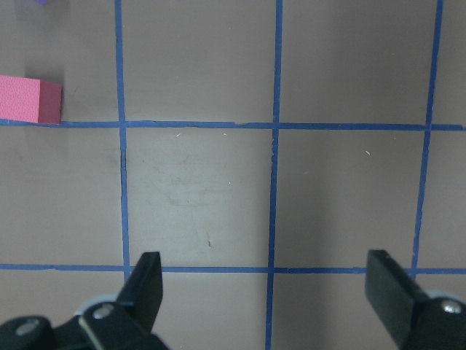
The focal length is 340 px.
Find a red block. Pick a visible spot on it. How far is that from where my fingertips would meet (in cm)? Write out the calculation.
Where the fingertips would meet: pixel (263, 256), depth ≈ 15.9 cm
Red block: pixel (28, 100), depth ≈ 46.5 cm
Forward = object depth − fingertip depth = 46.5 − 15.9 = 30.6 cm
Right of the fingertips ≈ -30.0 cm
Down from the fingertips ≈ -14.0 cm
Total distance = √(forward² + right² + down²) = √(30.6² + (-30.0)² + (-14.0)²) = 45.1 cm
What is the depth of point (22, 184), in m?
0.542
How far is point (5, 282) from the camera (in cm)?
56.8
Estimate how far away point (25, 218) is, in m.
0.551
